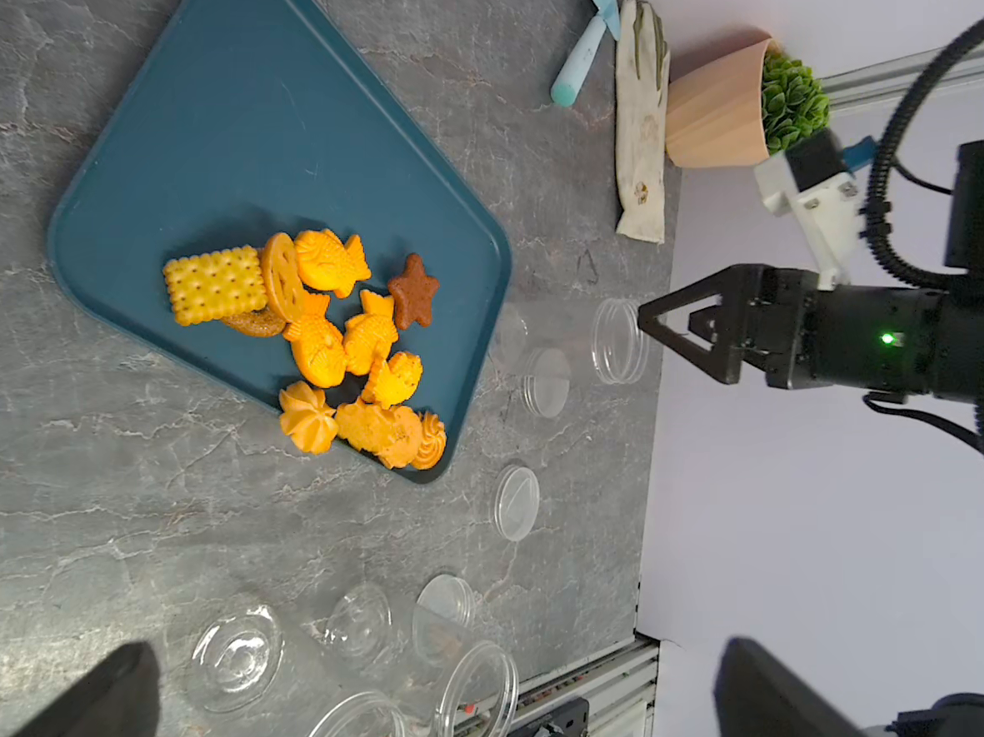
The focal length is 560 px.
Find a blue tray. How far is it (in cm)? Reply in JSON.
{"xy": [258, 137], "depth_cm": 32.7}
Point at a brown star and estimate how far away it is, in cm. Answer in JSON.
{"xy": [413, 290], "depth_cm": 39.9}
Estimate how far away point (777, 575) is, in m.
0.71
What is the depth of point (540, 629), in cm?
57.4
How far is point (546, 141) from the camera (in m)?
0.54
